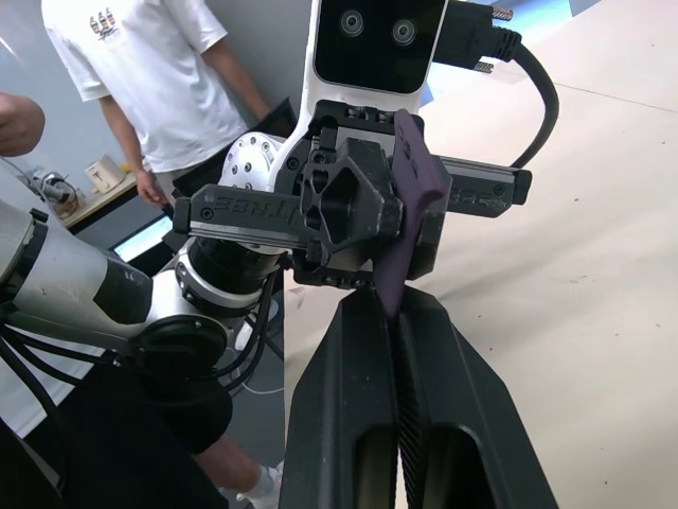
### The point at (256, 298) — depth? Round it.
The camera is 32 cm from the point at (256, 298).

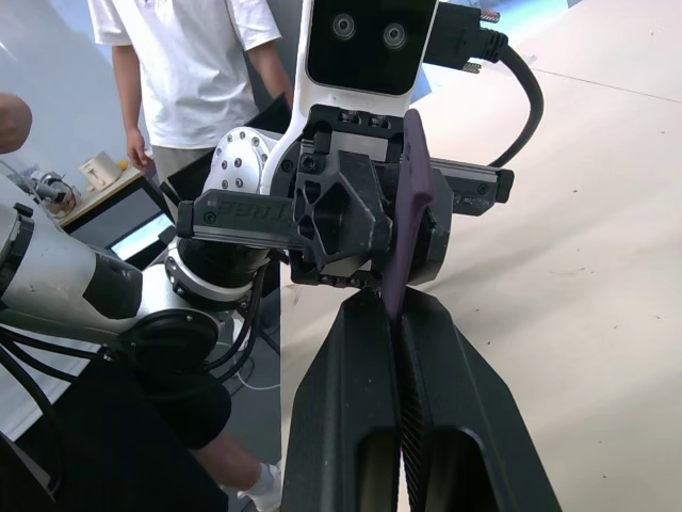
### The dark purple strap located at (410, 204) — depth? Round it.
The camera is 7 cm from the dark purple strap located at (410, 204).

